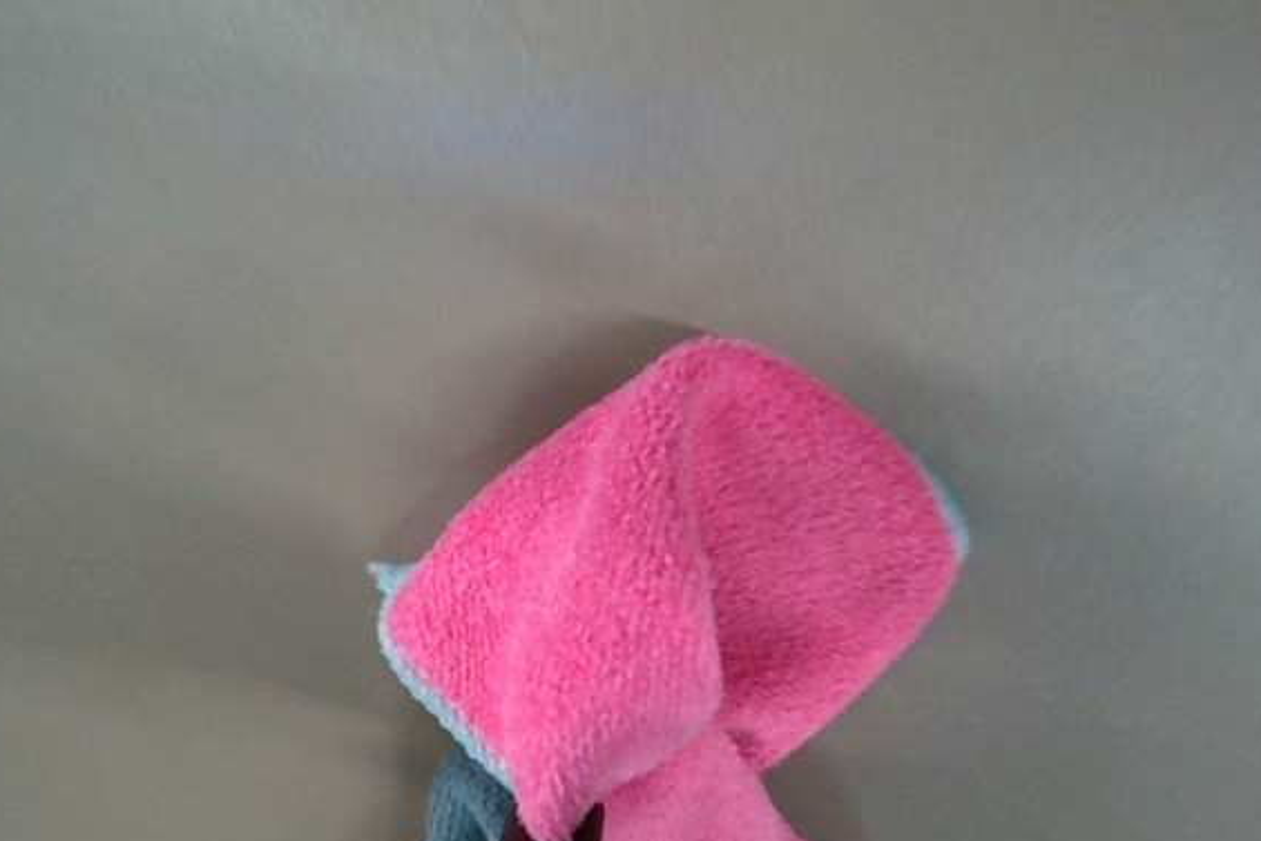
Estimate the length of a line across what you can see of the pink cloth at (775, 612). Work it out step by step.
True size ≈ 10.1 cm
Endpoints: (520, 820), (930, 487)
Apparent size = √((930 − 520)² + (820 − 487)²) = 528 px
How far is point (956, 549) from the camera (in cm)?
17.6
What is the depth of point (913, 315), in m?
0.174
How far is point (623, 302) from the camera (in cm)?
17.5
